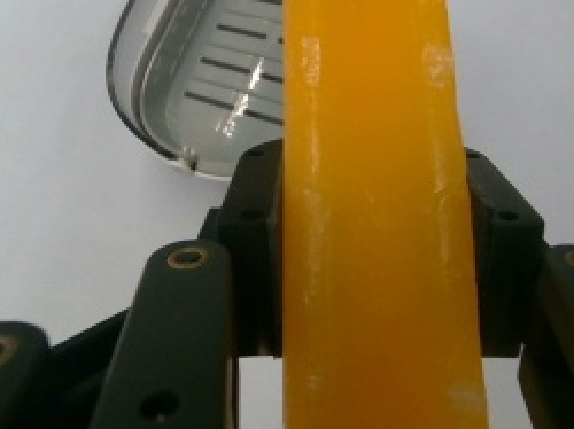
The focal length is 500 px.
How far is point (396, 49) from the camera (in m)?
0.10
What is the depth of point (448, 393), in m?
0.08
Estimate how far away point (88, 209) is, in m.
0.23
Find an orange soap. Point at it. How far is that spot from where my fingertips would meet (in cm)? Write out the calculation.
Where the fingertips would meet: at (348, 173), depth ~ 10.8 cm
Orange soap: at (382, 359), depth ~ 7.9 cm
Ahead = object depth - fingertip depth = 7.9 - 10.8 = -2.9 cm
Right of the fingertips ~ 0.4 cm
Down from the fingertips ~ 3.1 cm
Total distance = sqrt(ahead**2 + right**2 + down**2) = sqrt((-2.9)**2 + 0.4**2 + 3.1**2) = 4.3 cm
